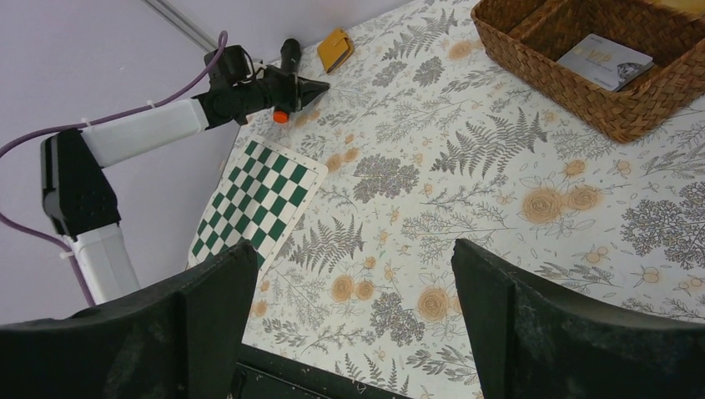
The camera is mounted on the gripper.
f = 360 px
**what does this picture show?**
it's a wrist camera view of a patterned tabletop with a woven basket, a checkered board and another robot arm off to the left.

**What's the camera depth reading for the point seen at x=604, y=62? Report lengths in centimetres.**
42.1 cm

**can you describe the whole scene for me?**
a table with a fern and flower pattern is seen from above, with a brown woven basket in the top right and a green and white checkered board on the left. a white and black robot arm with a purple cable reaches in from the left, near a small orange-yellow item at the back. two dark gripper fingers stick up from the bottom edge.

**Kindly provide the distance between the spot at x=437, y=88 and the point seen at x=604, y=62. Report lengths in centimetres.**
23.0 cm

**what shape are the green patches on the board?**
they're squares

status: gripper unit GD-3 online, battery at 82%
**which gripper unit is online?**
the gripper unit online is GD-3.

**Estimate the distance between the camera and the spot at x=618, y=187. Report lengths in centimetres.**
37.1 cm

